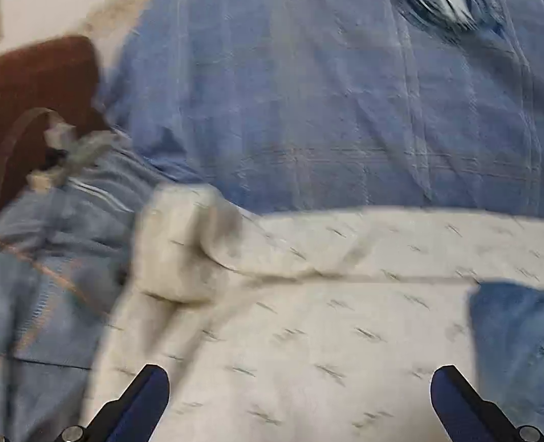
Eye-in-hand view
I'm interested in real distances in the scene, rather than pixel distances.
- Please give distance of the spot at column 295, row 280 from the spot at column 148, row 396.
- Estimated: 9.1 in.
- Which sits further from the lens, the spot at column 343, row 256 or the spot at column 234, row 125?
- It would be the spot at column 234, row 125.
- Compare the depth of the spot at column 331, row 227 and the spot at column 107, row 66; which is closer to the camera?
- The spot at column 331, row 227 sits closer.
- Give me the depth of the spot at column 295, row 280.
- It's roughly 12.1 in from the lens.
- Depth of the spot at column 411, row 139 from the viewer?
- The spot at column 411, row 139 sits about 13.2 in away.
